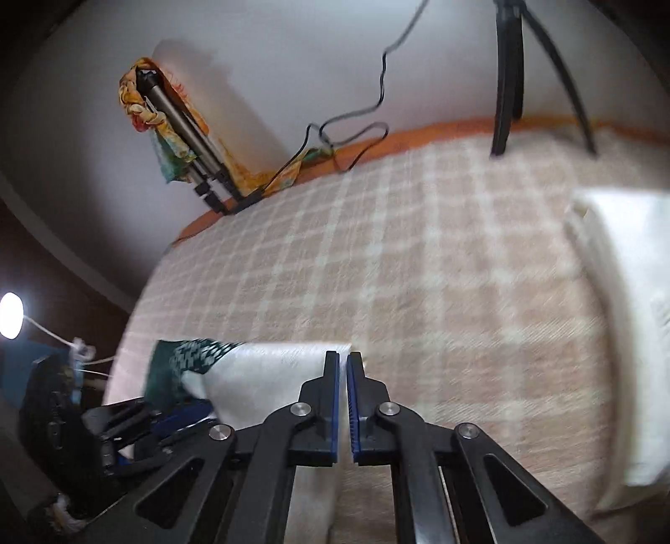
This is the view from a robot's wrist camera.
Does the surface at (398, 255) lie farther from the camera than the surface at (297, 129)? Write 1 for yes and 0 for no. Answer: 0
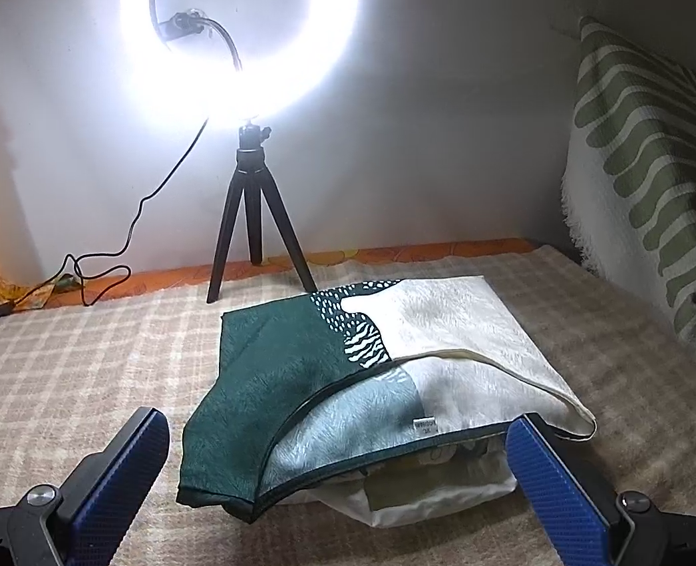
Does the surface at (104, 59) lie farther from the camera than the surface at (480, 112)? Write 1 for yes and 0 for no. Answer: 0
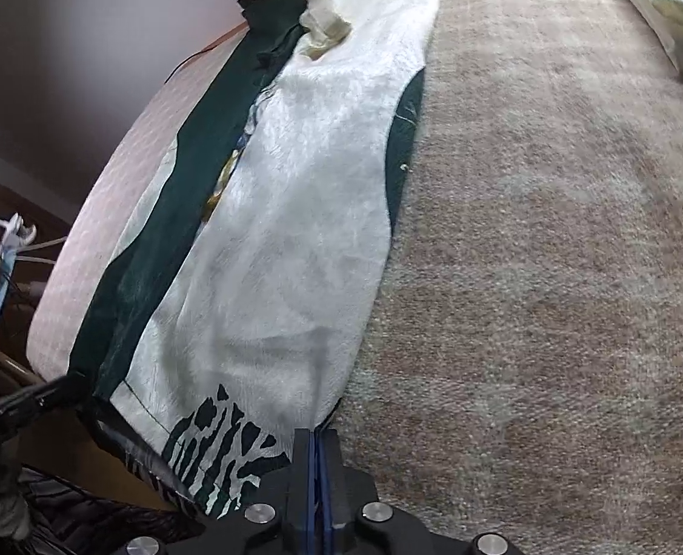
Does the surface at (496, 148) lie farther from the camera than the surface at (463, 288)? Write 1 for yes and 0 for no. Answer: 1
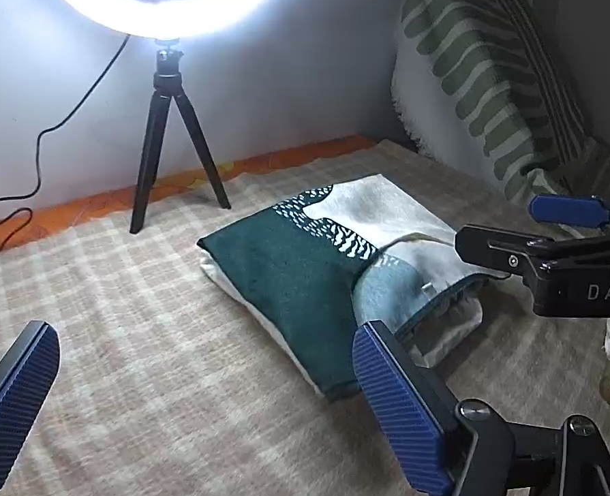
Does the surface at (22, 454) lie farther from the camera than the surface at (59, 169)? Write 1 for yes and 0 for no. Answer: 0
